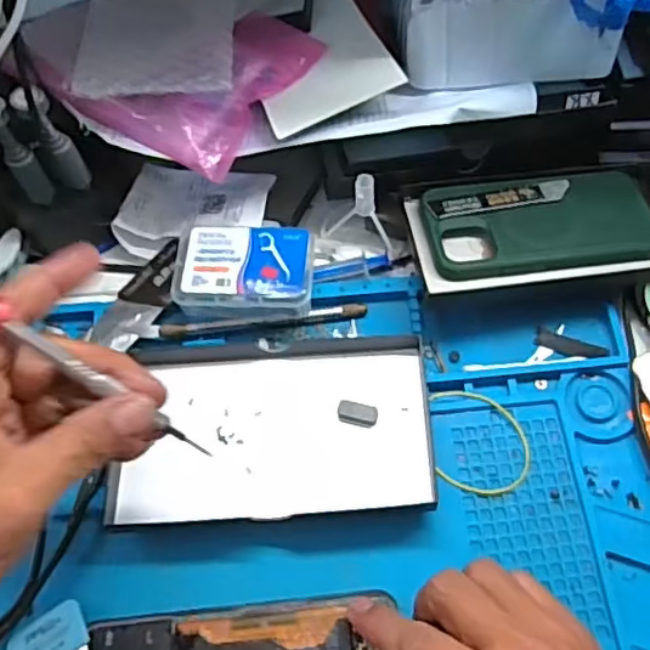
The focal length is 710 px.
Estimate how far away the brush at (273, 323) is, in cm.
44.9
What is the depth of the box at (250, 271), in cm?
44.9
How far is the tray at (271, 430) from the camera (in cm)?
40.6
